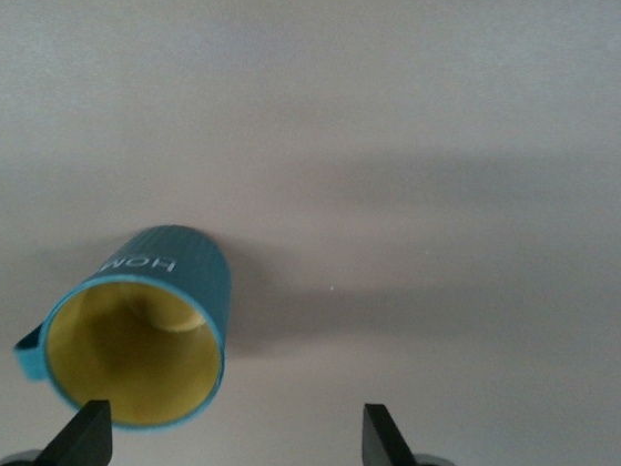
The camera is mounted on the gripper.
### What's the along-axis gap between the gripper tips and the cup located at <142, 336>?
Approximately 114 millimetres.

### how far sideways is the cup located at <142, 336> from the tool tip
Left: 70 millimetres.

